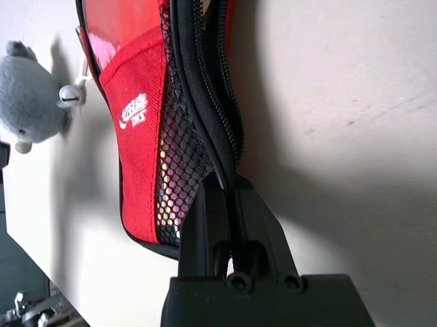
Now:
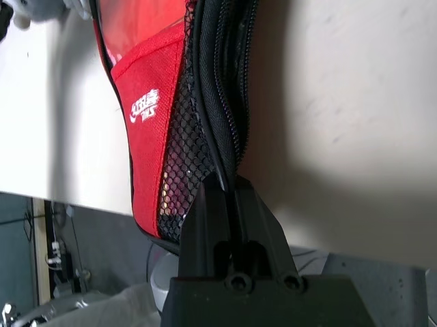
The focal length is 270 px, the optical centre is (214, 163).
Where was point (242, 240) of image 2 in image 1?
on the gripper
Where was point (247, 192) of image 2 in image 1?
on the gripper
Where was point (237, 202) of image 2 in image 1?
on the gripper
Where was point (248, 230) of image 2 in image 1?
on the gripper
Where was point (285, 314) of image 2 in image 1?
on the gripper
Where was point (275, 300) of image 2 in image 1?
on the gripper
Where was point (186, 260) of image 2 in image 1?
on the gripper
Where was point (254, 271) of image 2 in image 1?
on the gripper
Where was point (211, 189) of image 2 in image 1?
on the gripper
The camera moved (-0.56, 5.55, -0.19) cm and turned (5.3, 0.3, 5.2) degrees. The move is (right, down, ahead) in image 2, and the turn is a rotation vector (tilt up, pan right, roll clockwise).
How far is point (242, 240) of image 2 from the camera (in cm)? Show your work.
Match in image 1: it moves with the camera, so can't triangulate
Depth by eye ≈ 8.8 cm
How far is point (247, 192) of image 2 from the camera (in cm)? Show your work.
Match in image 1: it moves with the camera, so can't triangulate
Depth by eye ≈ 10.9 cm
